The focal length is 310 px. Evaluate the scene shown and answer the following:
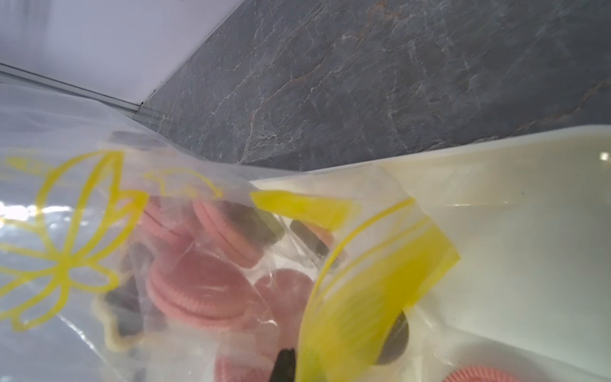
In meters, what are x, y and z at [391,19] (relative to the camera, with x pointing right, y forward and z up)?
(0.052, 0.193, 0.097)

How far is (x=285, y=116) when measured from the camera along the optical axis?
10.24 inches

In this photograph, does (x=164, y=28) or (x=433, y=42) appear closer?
(x=433, y=42)

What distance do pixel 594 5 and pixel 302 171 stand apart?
166 mm

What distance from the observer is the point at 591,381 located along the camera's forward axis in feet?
0.35

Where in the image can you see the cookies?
[192,288]

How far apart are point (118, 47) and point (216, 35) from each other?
0.20 meters

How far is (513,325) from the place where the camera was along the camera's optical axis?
12.3 centimetres

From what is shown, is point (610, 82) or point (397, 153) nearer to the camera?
point (610, 82)

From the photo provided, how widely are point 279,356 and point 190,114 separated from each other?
388 millimetres

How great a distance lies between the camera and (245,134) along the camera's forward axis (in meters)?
0.30

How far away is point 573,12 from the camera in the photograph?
128 millimetres

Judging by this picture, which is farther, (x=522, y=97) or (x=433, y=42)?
(x=433, y=42)

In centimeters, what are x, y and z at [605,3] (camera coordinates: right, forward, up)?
(11.2, 12.2, 6.5)

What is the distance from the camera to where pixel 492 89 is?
0.481 feet

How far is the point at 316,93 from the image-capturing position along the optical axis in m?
0.24

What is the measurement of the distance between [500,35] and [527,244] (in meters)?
0.09

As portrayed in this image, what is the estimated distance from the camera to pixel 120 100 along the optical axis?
2.165ft
